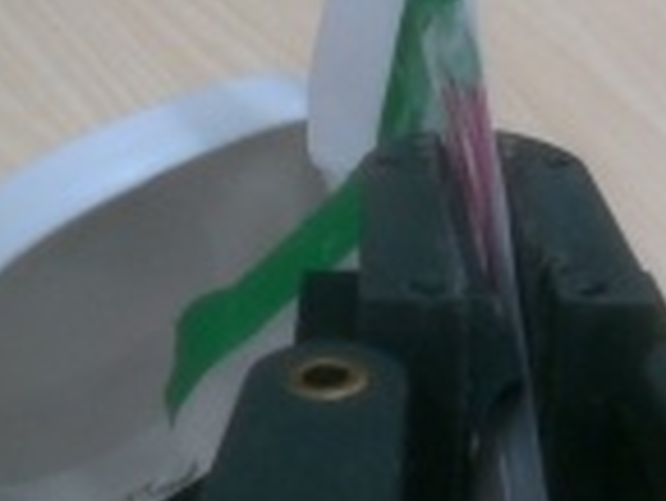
### At what distance from the camera does the spot at (346, 457) appear, in centimeters?
Its depth is about 6.2 cm.

### Estimate how far from the lens the spot at (117, 494) is. (in centimeters)
That's 17.8 cm.

### is the spot at (617, 314) more distant from the lens than the spot at (535, 94)
nope

### How much is the distance from the spot at (535, 94) to the spot at (617, 314), in centimeters?
Roughly 34.6 cm.

### Of the spot at (599, 370) and the spot at (34, 259), which is a longer way from the camera?
I think the spot at (34, 259).

### Looking at this photo, what's the depth of the spot at (130, 406), in centimeters?
Roughly 16.9 cm.

